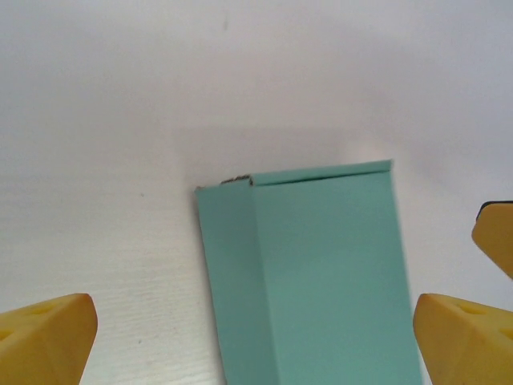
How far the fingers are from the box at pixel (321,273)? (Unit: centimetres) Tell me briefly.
Something like 6.8 centimeters.
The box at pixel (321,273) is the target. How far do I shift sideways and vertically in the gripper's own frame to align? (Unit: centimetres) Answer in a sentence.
Go 3.0 centimeters right and 3.1 centimeters down.
